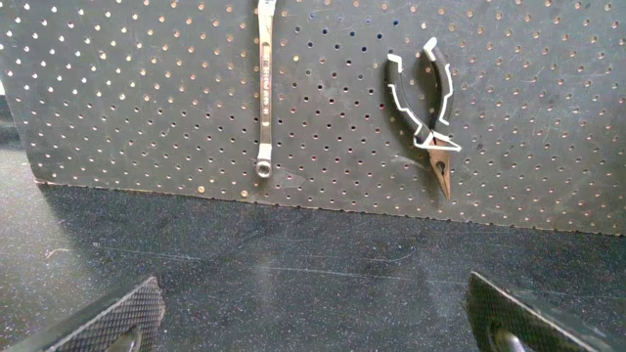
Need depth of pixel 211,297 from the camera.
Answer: 26.9 cm
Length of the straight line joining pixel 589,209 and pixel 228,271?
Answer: 41.0 cm
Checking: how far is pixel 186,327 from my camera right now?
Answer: 24.5 cm
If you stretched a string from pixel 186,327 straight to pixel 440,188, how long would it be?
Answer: 28.2 cm
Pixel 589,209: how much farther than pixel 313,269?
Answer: 6.0 cm
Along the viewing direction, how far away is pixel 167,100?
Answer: 33.4 cm
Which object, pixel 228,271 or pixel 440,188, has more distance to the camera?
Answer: pixel 440,188
